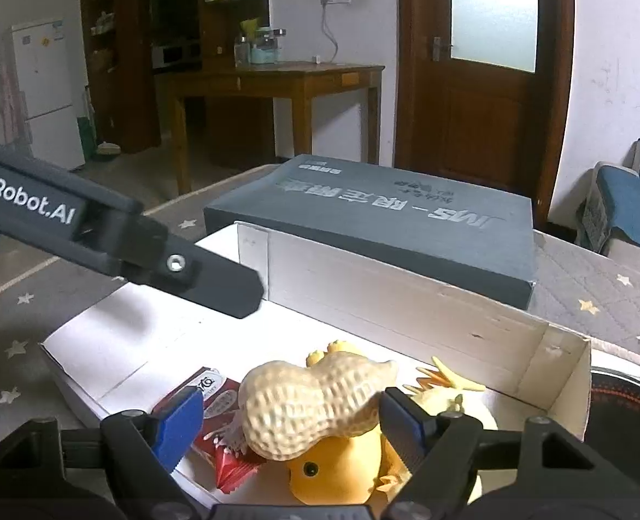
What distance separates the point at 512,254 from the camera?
0.280 metres

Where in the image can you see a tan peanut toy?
(312, 404)

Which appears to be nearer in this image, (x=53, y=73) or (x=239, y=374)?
(x=239, y=374)

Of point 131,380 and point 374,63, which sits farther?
point 374,63

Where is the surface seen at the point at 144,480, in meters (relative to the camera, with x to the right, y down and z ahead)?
(-0.030, 0.038, 0.058)

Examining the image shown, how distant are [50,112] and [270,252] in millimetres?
3469

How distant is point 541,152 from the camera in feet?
6.258

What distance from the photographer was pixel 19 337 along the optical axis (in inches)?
11.45

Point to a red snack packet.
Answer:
(230, 442)

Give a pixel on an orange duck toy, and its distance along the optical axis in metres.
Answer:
(334, 475), 0.162 metres

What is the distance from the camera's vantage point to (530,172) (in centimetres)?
199.7

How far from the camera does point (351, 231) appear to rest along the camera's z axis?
306 millimetres

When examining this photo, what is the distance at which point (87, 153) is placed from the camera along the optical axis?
3298 mm

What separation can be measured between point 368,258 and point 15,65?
3.511 metres

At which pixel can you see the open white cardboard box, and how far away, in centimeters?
(400, 300), 27.0 centimeters

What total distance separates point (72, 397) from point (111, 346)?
0.055 meters

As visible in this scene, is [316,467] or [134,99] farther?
[134,99]

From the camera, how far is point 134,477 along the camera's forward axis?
0.058 meters

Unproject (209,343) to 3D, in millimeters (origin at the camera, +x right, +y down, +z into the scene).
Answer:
(-83, 63, 293)

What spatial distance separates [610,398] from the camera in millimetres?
247

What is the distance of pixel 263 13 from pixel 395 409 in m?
2.581
